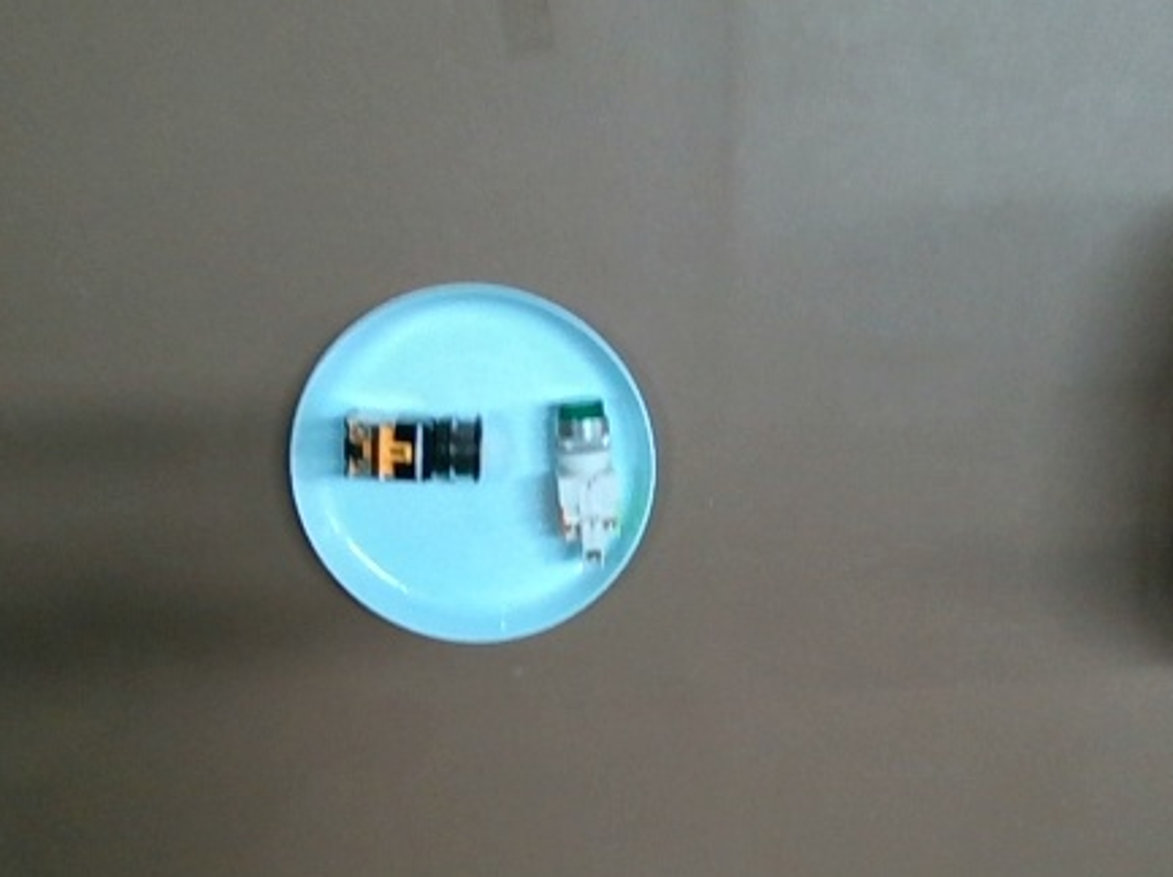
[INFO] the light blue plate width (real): 18.7 cm
